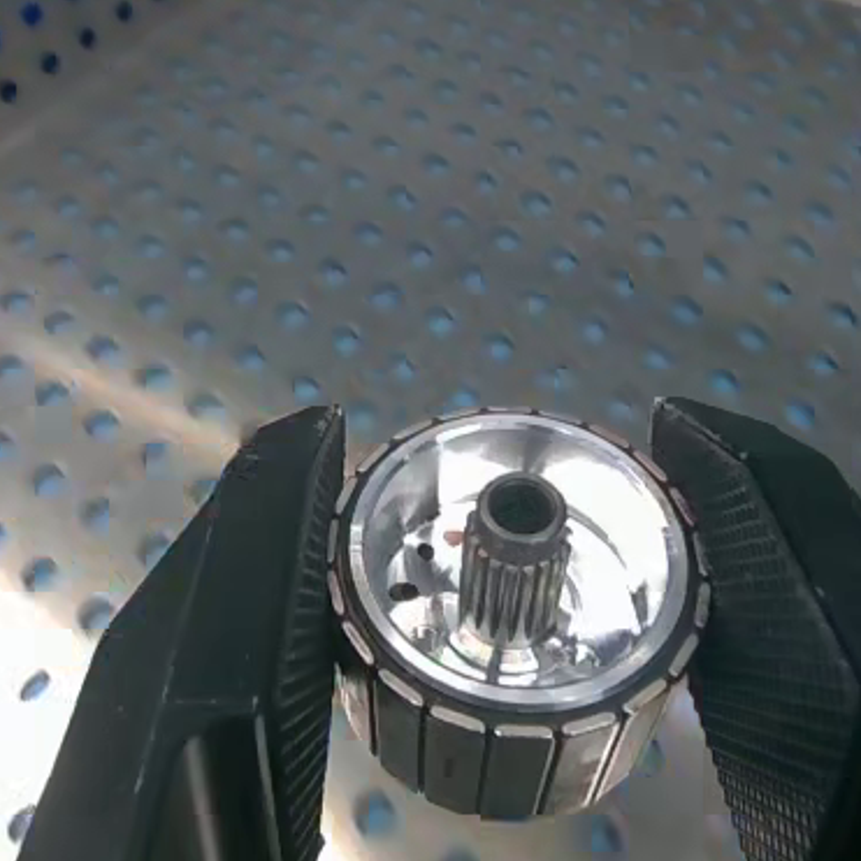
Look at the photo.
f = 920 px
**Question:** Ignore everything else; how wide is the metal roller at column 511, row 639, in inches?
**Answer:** 1.2 inches

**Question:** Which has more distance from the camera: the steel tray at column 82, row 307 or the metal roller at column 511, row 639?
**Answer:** the steel tray

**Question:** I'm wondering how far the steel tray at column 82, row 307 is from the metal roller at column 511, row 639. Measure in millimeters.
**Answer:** 179 millimeters

